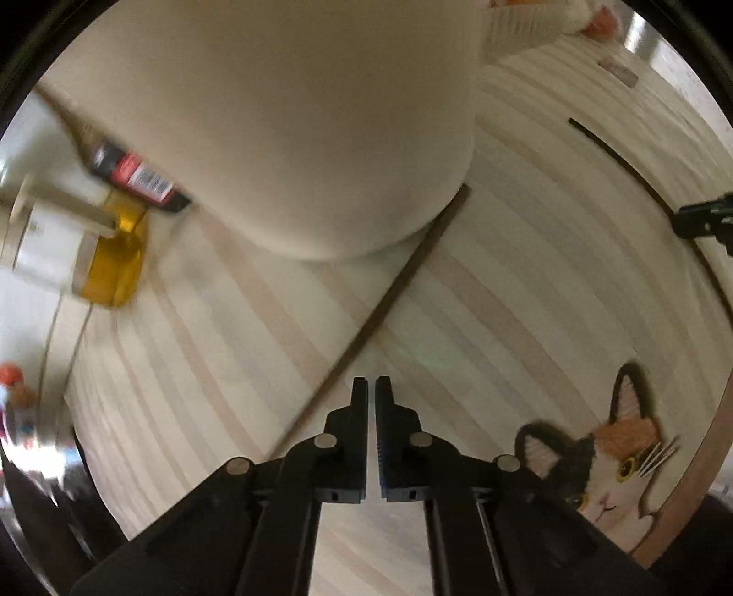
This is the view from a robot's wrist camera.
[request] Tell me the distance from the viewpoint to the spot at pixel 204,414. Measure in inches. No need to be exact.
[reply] Estimated at 6 in.
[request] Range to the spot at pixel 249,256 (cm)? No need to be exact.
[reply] Depth: 16 cm.
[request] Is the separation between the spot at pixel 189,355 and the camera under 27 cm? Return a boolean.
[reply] True
